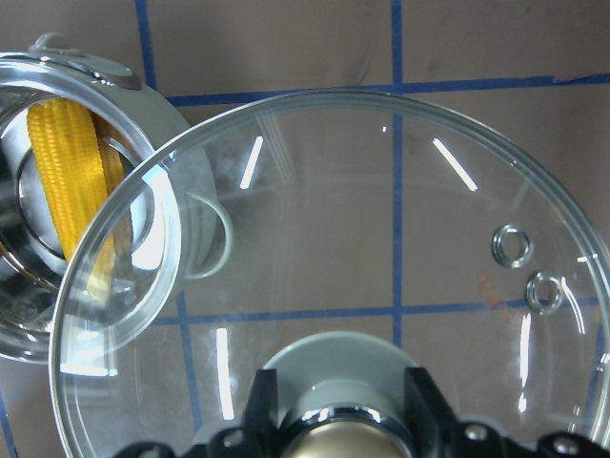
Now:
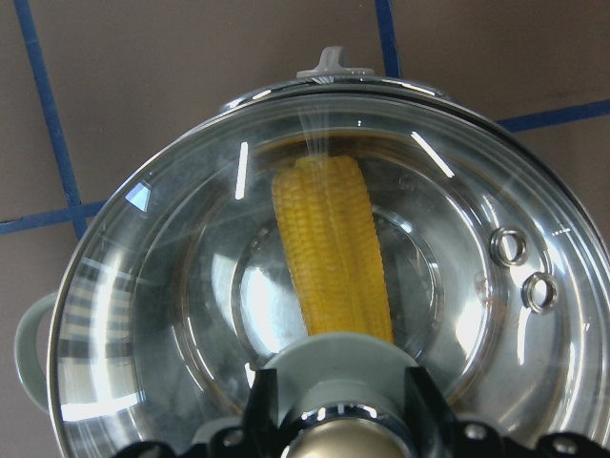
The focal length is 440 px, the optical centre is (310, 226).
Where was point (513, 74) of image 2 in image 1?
[227, 63]
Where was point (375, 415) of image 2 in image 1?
moved
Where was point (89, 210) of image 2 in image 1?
out of view
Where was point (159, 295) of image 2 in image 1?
out of view
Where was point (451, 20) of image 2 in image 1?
[186, 18]
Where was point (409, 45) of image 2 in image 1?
[156, 32]
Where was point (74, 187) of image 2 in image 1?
out of view
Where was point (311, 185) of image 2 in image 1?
[37, 118]
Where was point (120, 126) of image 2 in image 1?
out of view
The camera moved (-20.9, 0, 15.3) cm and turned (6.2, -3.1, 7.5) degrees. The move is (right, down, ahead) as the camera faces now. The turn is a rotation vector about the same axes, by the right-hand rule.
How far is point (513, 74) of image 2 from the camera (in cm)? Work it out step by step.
Same point in image 1: (227, 63)
Lens distortion: small
Corrected for the turn = (227, 63) rotated by (-6.2, 3.1, -7.5) degrees = (237, 126)
Parallax in x = 237 − 513 = -276 px
Pixels from centre = 237 − 310 = -73 px
Depth = (focal length × move right − pixels from centre × move ahead) ÷ parallax = (440 × (-20.9) − (-73) × 15.3) ÷ (-276) = (-9196 − (-1116.9)) ÷ (-276) = -8079.1 ÷ (-276) = 29.3 cm
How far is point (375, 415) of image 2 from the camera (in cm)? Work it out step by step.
Same point in image 1: it moved, so can't triangulate
Depth by eye ≈ 13.2 cm
